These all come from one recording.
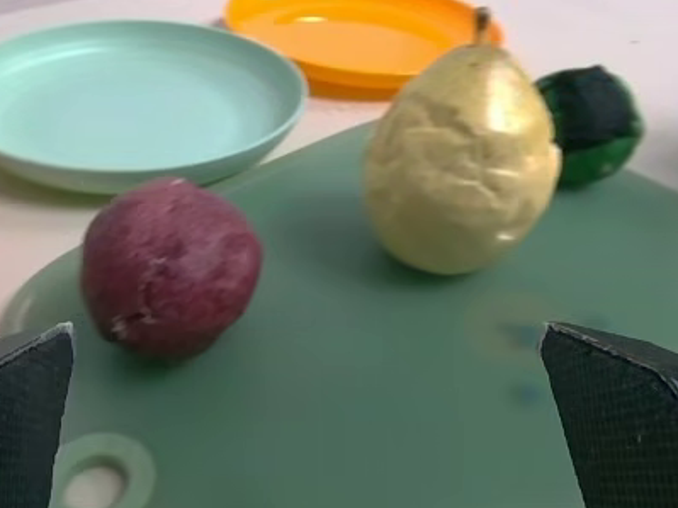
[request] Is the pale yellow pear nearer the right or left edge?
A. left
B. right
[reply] B
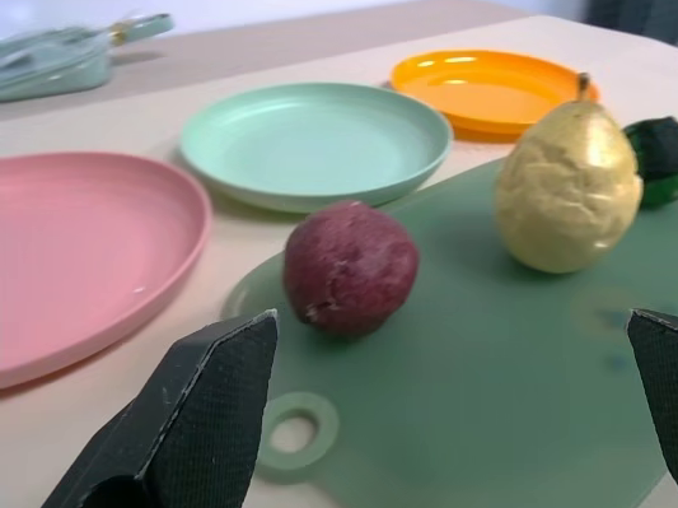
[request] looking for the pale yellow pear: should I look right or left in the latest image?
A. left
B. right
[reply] B
